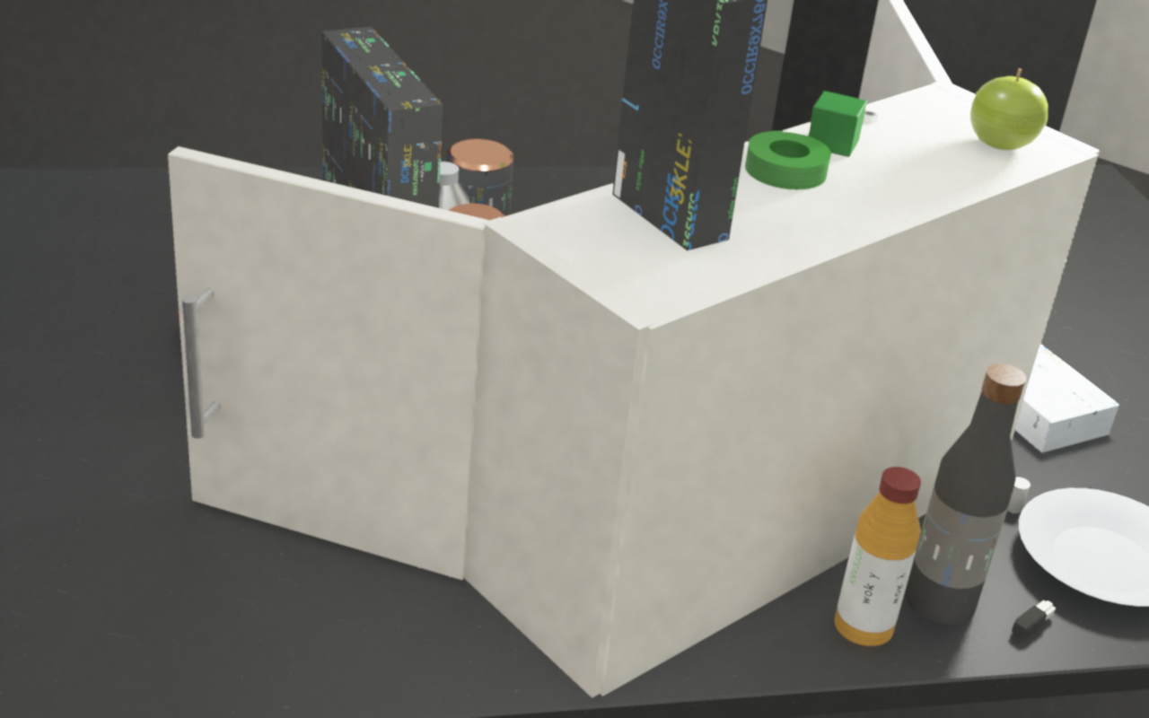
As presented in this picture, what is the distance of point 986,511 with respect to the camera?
1.186 metres

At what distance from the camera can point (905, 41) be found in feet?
4.832

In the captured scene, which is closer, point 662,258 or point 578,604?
point 662,258

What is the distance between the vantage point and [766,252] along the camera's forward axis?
1068 millimetres

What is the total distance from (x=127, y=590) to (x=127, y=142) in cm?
223.9

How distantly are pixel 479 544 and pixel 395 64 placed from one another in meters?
0.475

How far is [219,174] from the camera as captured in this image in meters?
1.113

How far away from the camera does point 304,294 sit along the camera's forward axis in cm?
114.5

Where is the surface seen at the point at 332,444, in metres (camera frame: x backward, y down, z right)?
(-1.214, 0.069, -0.195)

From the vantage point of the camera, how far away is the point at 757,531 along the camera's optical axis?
1.187m

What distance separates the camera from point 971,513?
3.900 feet

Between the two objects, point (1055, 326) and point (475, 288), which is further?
point (1055, 326)

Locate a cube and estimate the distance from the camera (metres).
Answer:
(837, 122), 1.200 metres

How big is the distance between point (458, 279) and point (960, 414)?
0.493 meters

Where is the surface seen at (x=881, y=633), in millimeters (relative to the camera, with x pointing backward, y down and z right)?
(-1217, 221, 247)

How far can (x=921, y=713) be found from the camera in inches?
80.30

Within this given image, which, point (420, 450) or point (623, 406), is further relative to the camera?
point (420, 450)

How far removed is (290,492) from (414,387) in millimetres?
176
